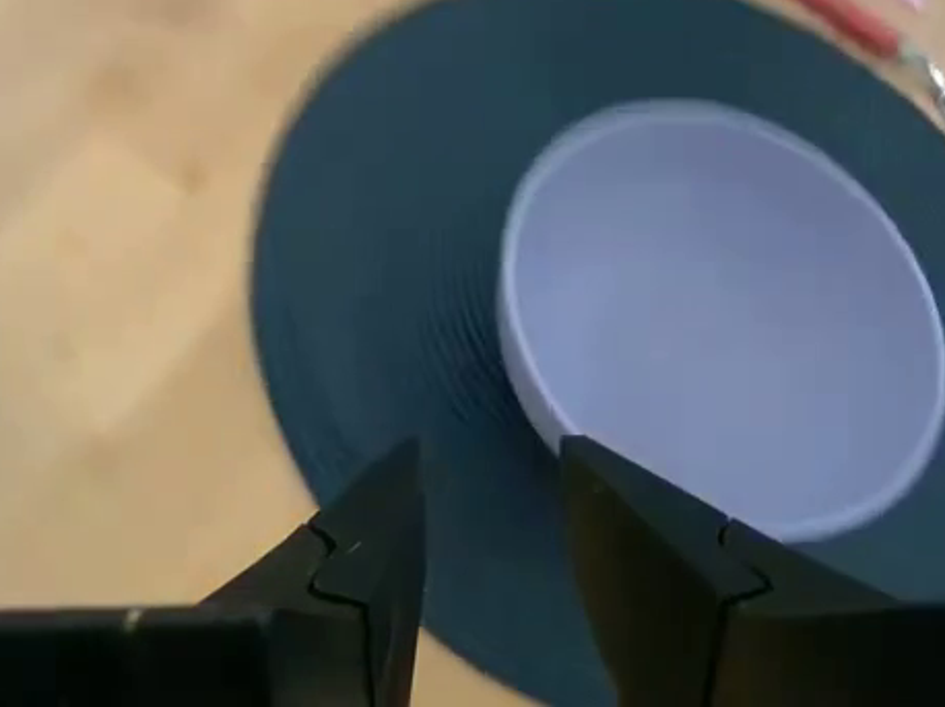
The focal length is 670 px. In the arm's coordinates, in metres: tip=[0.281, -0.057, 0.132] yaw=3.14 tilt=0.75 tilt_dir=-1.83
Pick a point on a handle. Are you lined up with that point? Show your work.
Handle: pixel (846, 15)
Where the gripper would land if lowered straight down: (365, 535)
Offset right in the picture ~ 0.270 m
Offset up in the picture ~ 0.292 m
Picture right, in the arm's axes = (cos(yaw), sin(yaw)) = (cos(3.14), sin(3.14)) = (-1.000, 0.002)
Picture up, in the arm's axes = (-sin(yaw), cos(yaw)) = (-0.002, -1.000)
Move = offset right * picture right + offset up * picture up = 0.270 * (-1.000, 0.002) + 0.292 * (-0.002, -1.000) = (-0.271, -0.291) m
New position = tip + move = (0.281, -0.057) + (-0.271, -0.291) = (0.010, -0.348) m
Length of the move = sqrt((-0.271)**2 + (-0.291)**2) = 0.398 m
Lined up (within 0.02 m)? 0.398 >= 0.02, so no
